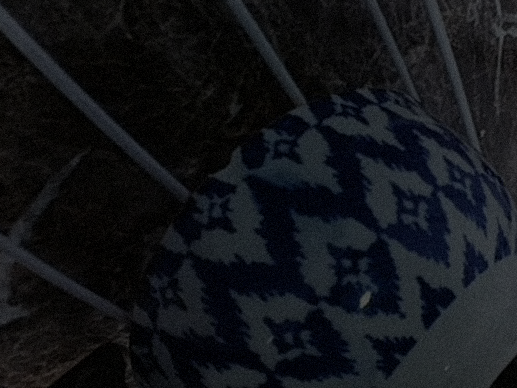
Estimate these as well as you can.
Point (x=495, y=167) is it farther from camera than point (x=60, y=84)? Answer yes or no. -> Yes
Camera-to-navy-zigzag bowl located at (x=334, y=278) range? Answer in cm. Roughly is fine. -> 7 centimetres
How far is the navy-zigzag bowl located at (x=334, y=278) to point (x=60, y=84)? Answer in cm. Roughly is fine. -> 7 centimetres
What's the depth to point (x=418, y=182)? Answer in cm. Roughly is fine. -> 8 centimetres
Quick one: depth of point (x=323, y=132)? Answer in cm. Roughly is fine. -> 9 centimetres
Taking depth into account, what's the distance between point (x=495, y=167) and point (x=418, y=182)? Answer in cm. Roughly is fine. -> 17 centimetres
